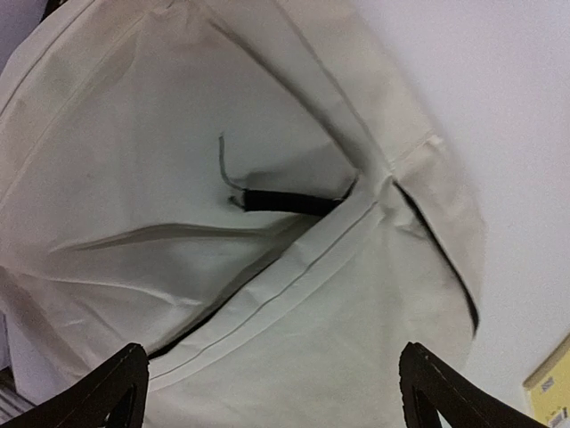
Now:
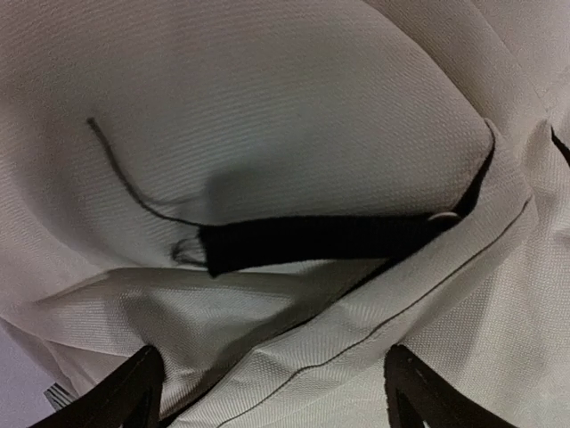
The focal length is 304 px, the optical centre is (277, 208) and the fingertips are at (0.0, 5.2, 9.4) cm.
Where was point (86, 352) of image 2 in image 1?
[107, 289]
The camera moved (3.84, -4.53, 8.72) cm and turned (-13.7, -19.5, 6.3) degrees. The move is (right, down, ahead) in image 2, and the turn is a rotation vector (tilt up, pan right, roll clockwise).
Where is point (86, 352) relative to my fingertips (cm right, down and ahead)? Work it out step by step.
Match in image 1: (107, 289)
Lens distortion: too large to triangulate
Estimated depth ≈ 9.6 cm
Right of the camera ≈ -7.7 cm
Down from the camera ≈ 5.8 cm
From the fingertips = (right, down, depth) - fingertips = (-7.7, 5.8, 9.6) - (0.0, 5.2, 9.4) = (-7.7, 0.6, 0.2) cm
Would closing now pinch that exact spot? no
